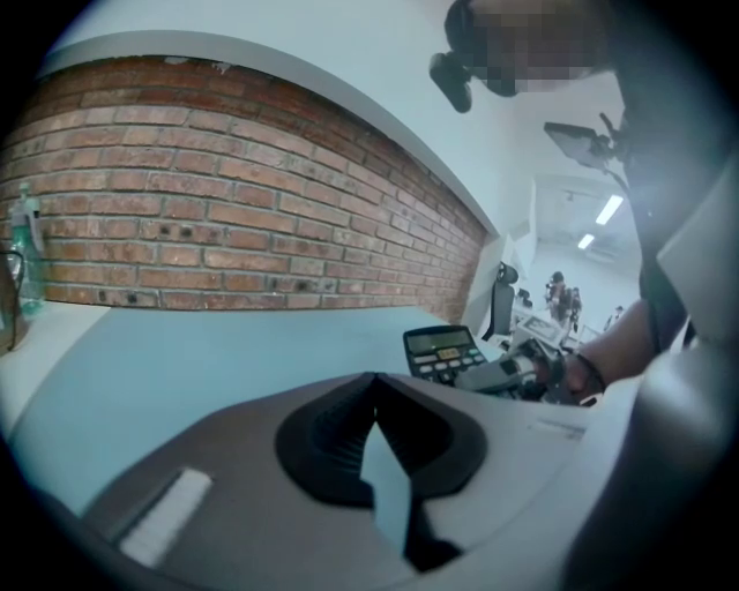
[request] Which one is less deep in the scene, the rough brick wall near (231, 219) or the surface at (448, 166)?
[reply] The rough brick wall near (231, 219).
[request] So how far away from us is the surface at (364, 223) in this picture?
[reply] Approximately 60.4 cm.
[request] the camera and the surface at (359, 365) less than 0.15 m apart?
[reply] No.
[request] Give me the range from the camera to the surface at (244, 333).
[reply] Approximately 35.3 cm.
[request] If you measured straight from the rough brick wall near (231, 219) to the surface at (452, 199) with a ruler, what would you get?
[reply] Approximately 104.5 cm.
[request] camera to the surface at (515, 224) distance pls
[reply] Approximately 119.0 cm.
